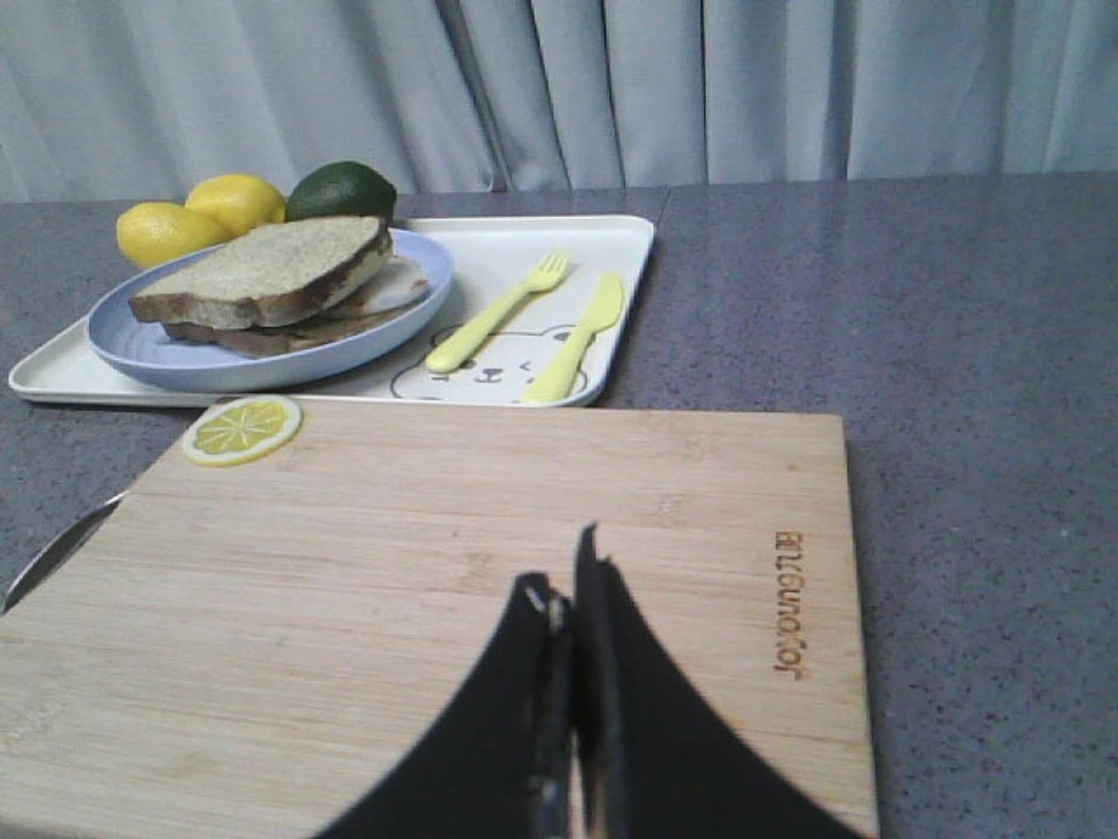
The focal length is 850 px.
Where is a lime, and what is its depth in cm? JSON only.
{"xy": [346, 187], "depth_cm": 63.6}
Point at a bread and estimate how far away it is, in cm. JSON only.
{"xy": [276, 275], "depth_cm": 49.5}
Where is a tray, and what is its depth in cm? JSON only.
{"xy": [495, 252], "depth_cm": 64.3}
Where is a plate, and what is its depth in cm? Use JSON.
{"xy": [137, 348], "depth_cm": 52.6}
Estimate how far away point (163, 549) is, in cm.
37.1
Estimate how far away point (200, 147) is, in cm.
82.6
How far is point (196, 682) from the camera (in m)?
0.31
